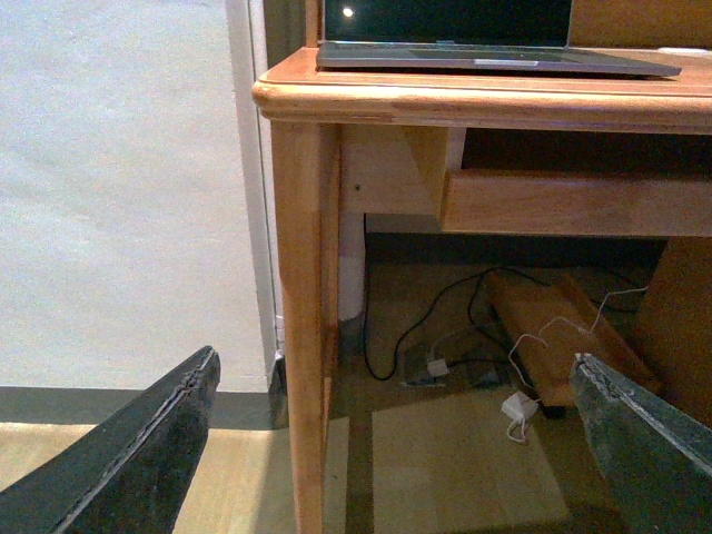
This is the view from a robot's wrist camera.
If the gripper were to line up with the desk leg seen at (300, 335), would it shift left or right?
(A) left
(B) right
A
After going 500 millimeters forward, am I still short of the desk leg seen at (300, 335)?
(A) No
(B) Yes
A
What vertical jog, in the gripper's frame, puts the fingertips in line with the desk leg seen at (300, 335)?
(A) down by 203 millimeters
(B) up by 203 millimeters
A
